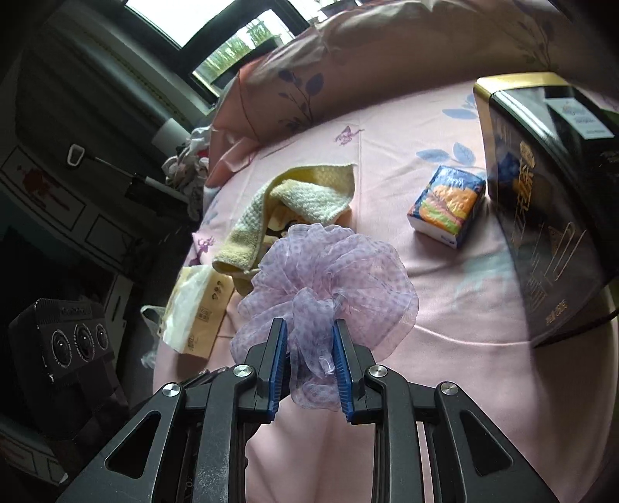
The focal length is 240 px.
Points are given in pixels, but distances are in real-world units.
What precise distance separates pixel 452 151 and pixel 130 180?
140.8 cm

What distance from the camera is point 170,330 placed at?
0.884 ft

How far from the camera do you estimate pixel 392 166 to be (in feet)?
0.870

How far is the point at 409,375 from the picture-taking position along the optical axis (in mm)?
153

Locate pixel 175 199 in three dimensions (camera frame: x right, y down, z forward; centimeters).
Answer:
(-75.1, -37.1, 117.1)

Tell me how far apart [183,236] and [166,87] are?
1107 millimetres

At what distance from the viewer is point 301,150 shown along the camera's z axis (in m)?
0.410

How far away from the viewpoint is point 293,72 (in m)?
0.397

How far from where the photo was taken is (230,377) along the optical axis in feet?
0.238

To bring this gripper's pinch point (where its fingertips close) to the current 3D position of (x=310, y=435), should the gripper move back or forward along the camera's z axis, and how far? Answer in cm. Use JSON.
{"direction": "forward", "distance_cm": 3.5}

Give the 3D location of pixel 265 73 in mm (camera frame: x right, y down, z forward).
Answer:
(-100, -456, 425)

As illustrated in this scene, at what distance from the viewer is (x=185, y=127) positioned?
41.45 inches

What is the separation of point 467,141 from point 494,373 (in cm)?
25.5

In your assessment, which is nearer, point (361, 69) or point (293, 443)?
point (293, 443)

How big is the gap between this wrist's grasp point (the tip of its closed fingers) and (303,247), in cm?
5.0

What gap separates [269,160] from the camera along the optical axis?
0.462 meters

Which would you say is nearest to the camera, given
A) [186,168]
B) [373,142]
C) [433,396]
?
[433,396]

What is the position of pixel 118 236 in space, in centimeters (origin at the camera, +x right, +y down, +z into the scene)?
(-179.2, -27.5, 173.3)

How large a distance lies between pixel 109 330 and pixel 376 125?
85.27 inches

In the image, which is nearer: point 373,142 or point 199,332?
point 199,332

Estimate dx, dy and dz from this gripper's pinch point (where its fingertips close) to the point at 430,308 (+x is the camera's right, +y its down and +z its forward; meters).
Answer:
(0.096, -0.002, 0.039)

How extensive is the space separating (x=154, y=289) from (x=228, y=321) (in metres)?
1.675

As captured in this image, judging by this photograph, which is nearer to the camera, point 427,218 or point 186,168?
point 427,218

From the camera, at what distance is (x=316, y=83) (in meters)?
0.406

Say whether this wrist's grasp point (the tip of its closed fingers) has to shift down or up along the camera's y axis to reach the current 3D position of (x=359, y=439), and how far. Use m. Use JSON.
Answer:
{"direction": "down", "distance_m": 0.097}

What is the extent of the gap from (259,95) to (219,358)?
563mm

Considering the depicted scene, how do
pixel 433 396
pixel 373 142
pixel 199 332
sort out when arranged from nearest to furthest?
pixel 433 396
pixel 199 332
pixel 373 142
